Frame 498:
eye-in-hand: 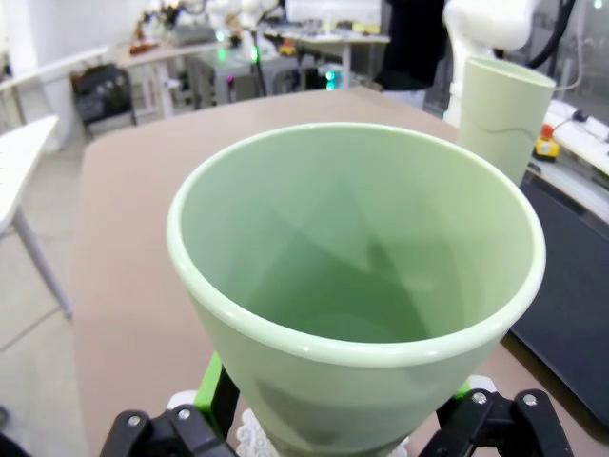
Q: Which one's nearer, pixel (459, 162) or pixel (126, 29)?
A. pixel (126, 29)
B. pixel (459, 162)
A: B
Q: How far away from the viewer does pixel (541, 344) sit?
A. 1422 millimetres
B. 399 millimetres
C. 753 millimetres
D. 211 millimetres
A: D
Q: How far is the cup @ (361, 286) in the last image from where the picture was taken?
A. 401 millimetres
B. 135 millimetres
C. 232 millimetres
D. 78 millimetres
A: B
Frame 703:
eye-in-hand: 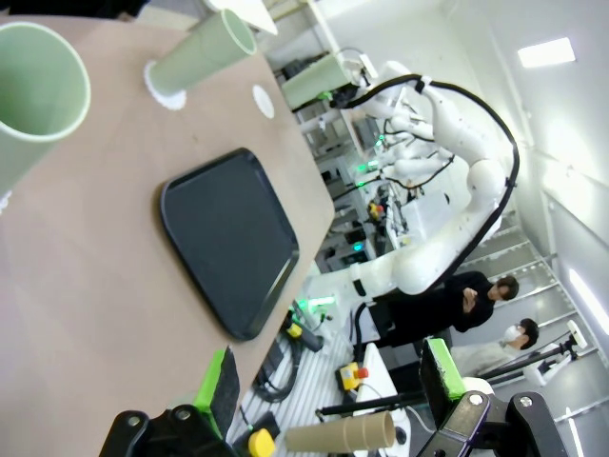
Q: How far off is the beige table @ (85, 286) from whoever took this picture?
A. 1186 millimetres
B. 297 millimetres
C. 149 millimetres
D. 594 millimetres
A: B
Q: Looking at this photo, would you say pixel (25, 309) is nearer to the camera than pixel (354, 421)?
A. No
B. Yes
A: B
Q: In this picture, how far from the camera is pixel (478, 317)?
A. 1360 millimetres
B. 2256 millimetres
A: B
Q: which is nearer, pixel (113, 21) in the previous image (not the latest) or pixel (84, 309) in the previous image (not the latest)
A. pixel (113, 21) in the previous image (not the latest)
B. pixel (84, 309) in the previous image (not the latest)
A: B
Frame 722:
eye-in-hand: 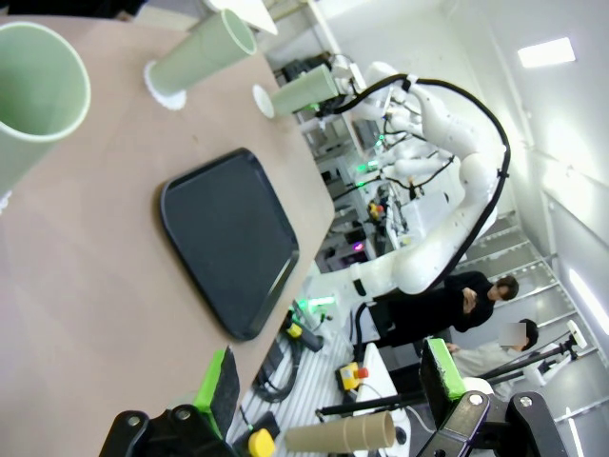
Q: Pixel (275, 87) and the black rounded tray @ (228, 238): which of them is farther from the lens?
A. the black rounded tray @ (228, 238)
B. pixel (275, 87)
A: B
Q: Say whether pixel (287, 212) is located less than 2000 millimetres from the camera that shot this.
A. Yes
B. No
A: A
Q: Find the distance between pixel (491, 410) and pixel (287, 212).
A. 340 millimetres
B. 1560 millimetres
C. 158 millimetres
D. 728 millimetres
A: D
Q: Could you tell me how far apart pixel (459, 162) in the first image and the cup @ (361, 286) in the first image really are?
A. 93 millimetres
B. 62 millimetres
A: B
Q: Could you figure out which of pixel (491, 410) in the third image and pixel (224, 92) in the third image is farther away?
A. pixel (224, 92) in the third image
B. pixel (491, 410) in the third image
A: A
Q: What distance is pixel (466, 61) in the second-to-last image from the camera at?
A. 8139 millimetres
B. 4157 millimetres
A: B
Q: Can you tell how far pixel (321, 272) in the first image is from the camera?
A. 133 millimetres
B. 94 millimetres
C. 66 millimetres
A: A
